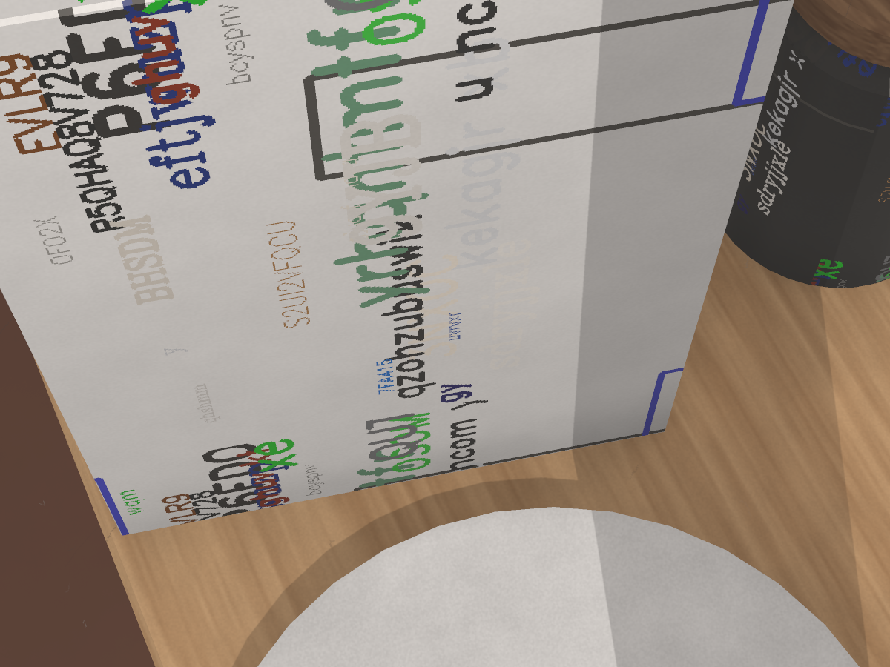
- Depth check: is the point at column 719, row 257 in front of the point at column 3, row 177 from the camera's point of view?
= No
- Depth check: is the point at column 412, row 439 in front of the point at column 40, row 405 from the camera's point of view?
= Yes
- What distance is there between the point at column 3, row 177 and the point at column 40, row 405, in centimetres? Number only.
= 89.0
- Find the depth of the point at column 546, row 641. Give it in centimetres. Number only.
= 44.7
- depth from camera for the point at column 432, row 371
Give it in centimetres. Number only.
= 41.3
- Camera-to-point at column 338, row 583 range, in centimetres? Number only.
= 44.0
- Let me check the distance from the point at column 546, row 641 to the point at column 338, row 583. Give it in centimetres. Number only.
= 5.6
